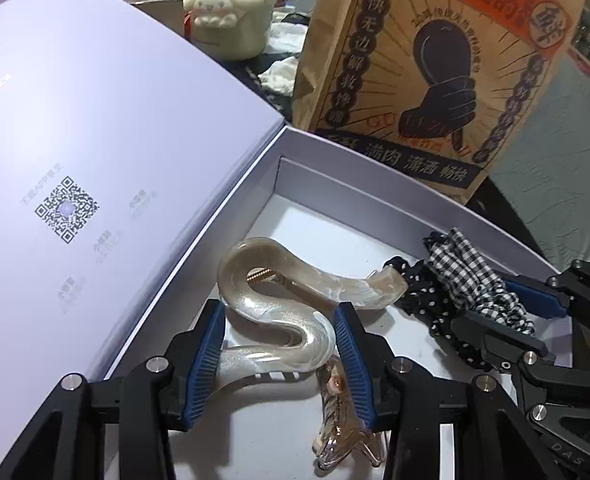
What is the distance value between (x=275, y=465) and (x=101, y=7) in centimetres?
26.3

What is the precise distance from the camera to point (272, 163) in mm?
160

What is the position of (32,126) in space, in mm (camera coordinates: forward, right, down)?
(75, -102, -44)

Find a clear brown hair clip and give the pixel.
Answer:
(338, 426)

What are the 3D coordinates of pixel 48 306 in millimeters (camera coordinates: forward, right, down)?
(69, -78, 22)

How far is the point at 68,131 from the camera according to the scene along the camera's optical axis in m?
0.09

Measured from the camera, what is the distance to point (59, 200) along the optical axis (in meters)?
0.08

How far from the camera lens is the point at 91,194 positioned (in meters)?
0.09

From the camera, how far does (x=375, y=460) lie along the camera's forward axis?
0.327 feet

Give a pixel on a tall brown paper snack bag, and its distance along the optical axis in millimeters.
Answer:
[437, 39], 118 millimeters

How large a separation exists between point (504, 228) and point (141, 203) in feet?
0.98

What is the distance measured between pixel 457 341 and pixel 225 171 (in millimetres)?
158

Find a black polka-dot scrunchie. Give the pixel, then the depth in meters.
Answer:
(428, 291), 0.151 meters

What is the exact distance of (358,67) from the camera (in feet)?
0.45

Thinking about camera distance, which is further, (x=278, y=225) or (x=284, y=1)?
(x=284, y=1)

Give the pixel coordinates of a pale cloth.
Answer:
(578,175)

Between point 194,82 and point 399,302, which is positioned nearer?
point 194,82

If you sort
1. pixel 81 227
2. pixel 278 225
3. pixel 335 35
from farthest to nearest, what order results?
pixel 278 225 → pixel 335 35 → pixel 81 227

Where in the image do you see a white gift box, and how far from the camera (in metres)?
(326, 160), 0.162 metres

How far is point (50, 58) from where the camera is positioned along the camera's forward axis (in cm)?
8.2

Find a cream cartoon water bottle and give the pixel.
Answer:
(234,0)

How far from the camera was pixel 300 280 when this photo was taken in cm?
12.7

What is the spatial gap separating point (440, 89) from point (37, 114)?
0.20m
